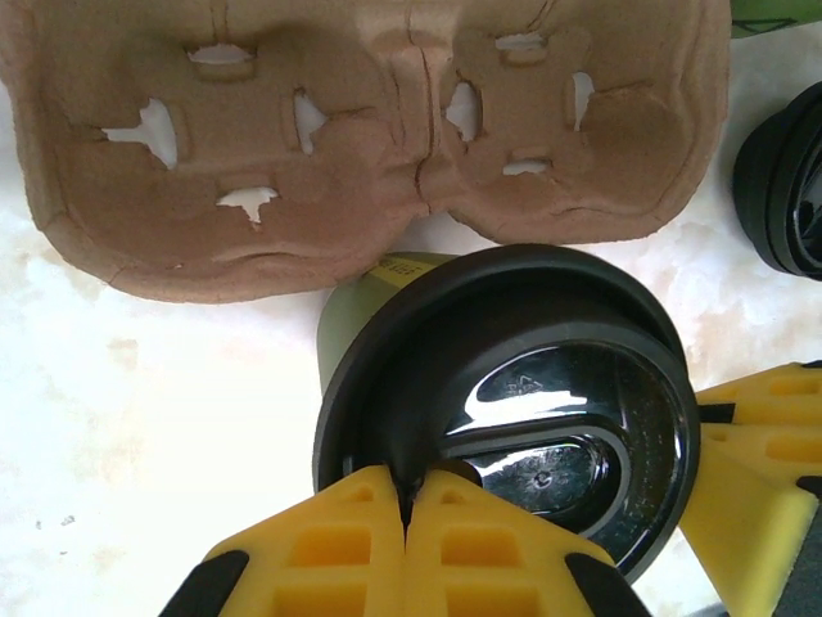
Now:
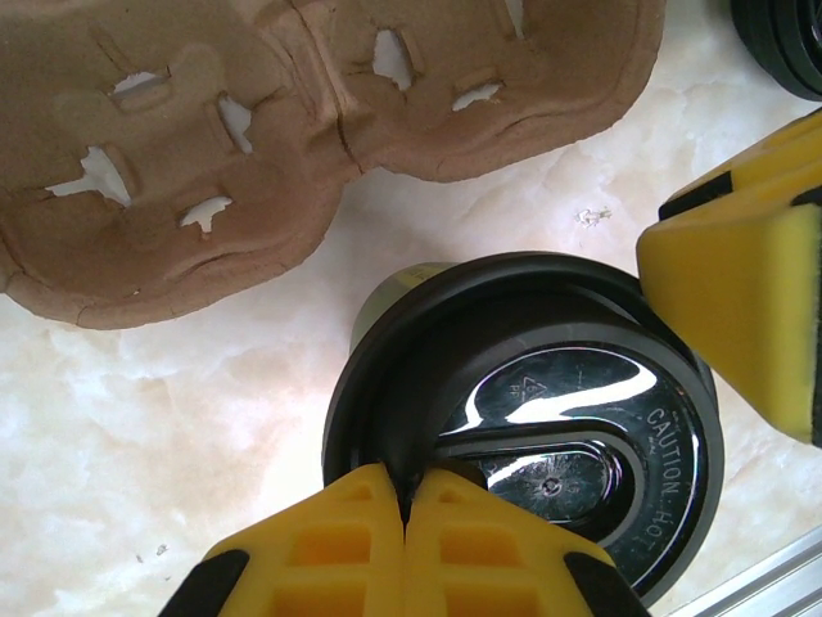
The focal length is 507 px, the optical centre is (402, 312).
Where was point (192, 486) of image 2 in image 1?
[127, 459]
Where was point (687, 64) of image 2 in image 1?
[690, 204]
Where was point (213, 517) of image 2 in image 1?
[138, 496]
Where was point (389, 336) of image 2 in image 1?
moved
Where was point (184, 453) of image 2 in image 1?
[131, 422]
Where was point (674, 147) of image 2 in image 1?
[661, 268]
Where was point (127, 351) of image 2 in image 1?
[108, 302]
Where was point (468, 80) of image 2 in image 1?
[522, 154]
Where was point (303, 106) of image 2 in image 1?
[389, 129]
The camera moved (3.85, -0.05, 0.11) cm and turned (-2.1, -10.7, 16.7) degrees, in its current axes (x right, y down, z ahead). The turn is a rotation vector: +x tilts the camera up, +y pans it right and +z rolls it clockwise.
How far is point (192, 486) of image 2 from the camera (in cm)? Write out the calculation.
Match in image 1: (127, 459)
Lens distortion: small
Without the rotation = (127, 459) rotated by (2.1, 10.7, -16.7) degrees = (286, 484)
Shift in x = 286 - 192 = 94 px
Pixels from centre = 286 - 402 = -116 px
Depth = (focal length × move right - pixels from centre × move ahead) / shift = (507 × 3.85 - (-116) × 0.11) / 94 = (1951.95 - (-12.76)) / 94 = 1964.71 / 94 = 20.9 cm
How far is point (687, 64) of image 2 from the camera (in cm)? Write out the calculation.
Match in image 1: (690, 204)
Lens distortion: small
Without the rotation = (690, 204) rotated by (2.1, 10.7, -16.7) degrees = (780, 64)
Shift in x = 780 - 687 = 93 px
Pixels from centre = 780 - 402 = 378 px
Depth = (focal length × move right - pixels from centre × move ahead) / shift = (507 × 3.85 - 378 × 0.11) / 93 = (1951.95 - 41.58) / 93 = 1910.37 / 93 = 20.5 cm
